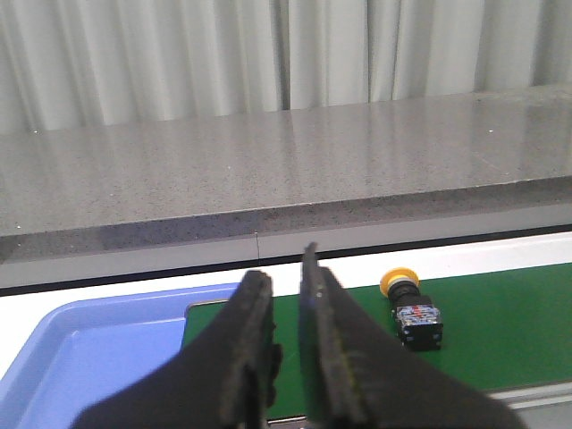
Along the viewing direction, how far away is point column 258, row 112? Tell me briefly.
Relative to the camera, point column 258, row 112 sits at a depth of 125.4 cm.
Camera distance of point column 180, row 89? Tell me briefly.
From the viewpoint of this photo, point column 180, row 89 is 123.0 cm away.
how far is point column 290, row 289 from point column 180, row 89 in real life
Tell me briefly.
The real-world distance between point column 180, row 89 and point column 290, row 289 is approximately 81.8 cm.
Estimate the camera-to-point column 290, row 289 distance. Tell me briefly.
In camera coordinates, point column 290, row 289 has a depth of 59.8 cm.
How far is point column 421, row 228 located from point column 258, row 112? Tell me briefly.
Going straight from point column 421, row 228 to point column 258, row 112 covers 71.9 cm.
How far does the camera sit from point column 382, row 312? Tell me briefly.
The distance between the lens and point column 382, row 312 is 42.9 cm.
